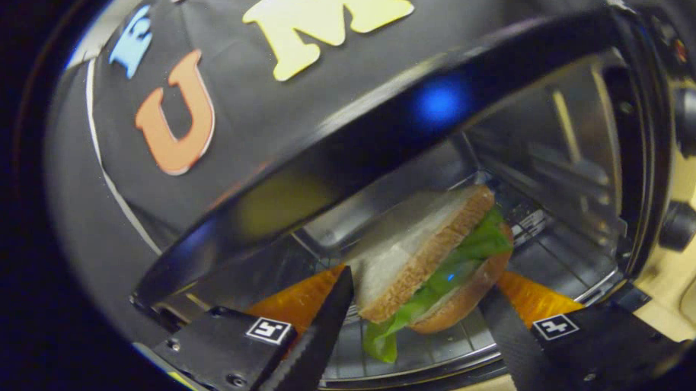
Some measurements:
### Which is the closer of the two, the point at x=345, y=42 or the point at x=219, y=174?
The point at x=345, y=42

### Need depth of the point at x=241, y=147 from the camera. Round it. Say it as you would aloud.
Fifty-one centimetres

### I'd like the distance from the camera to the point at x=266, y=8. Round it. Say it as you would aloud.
Forty-one centimetres

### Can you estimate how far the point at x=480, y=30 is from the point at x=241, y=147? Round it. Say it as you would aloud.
Sixty-five centimetres

